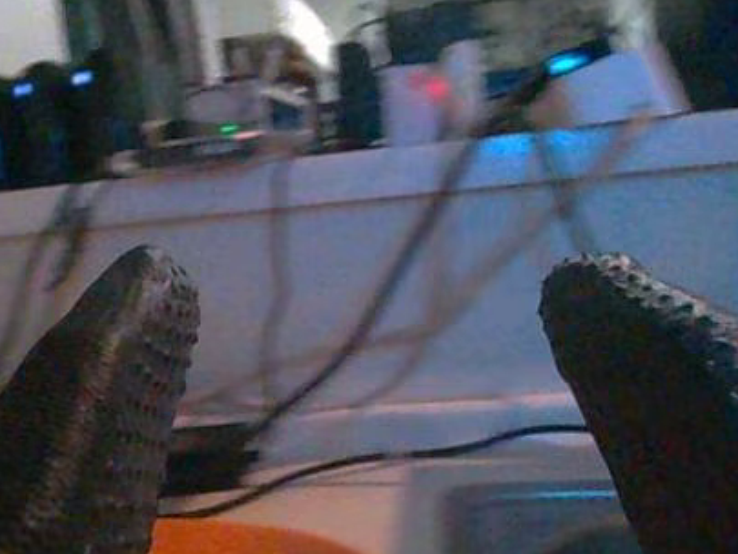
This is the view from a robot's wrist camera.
Prompt: Pixel 660,128 is less than 80 centimetres from camera, true?
Response: yes

Prompt: Pixel 59,104 is less than 30 centimetres from camera, true?
Response: no

Prompt: Pixel 704,217 is less than 30 centimetres from camera, true?
Response: no

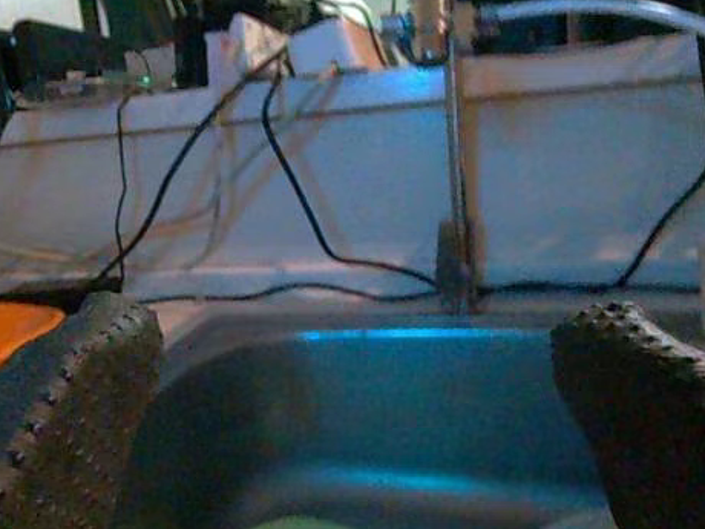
Prompt: Pixel 523,259 is less than 30 centimetres from camera, true?
Response: no

Prompt: Pixel 368,129 is less than 27 centimetres from camera, true?
Response: no

Prompt: Pixel 46,427 is less than 3 centimetres from camera, true?
Response: no

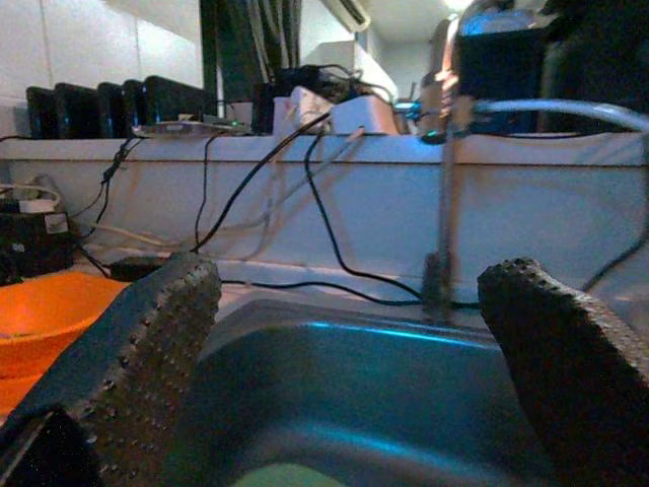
Prompt: Pixel 211,275 is less than 4 centimetres from camera, true?
Response: no

Prompt: The basin located at 355,392 is less than 22 centimetres from camera, true?
Response: no

Prompt: The tap located at 444,233 is less than 24 centimetres from camera, true?
Response: no

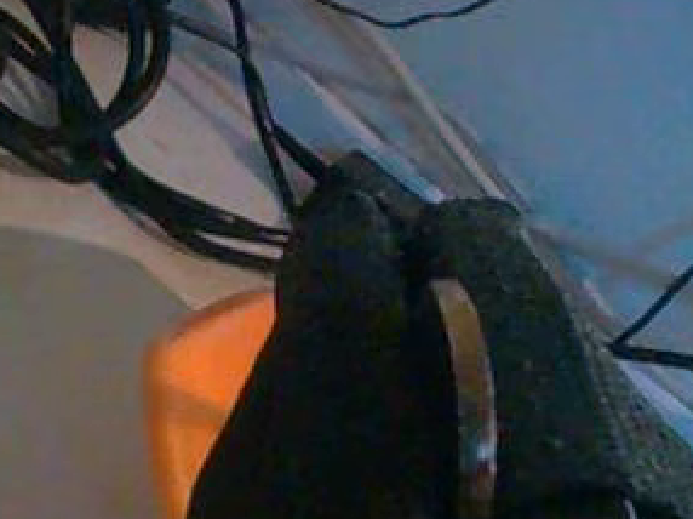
Prompt: Pixel 408,386 is less than 10 centimetres from camera, true?
Response: yes

Prompt: Pixel 163,340 is less than 40 centimetres from camera, true?
Response: yes

Prompt: The spoon located at 476,384 is less than 4 centimetres from camera, true?
Response: no

